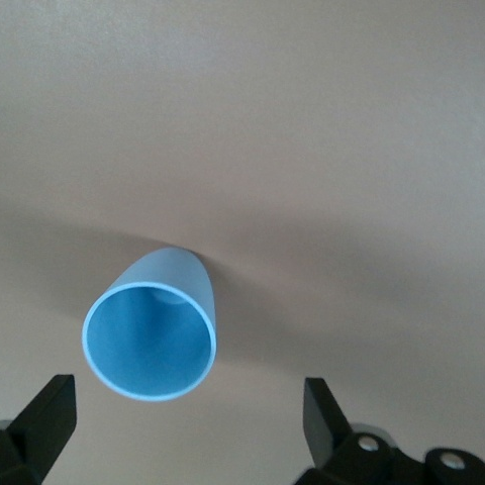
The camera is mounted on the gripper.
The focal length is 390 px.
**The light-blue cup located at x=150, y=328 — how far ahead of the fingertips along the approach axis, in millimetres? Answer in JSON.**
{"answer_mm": 133}

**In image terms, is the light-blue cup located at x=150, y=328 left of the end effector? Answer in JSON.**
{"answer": true}

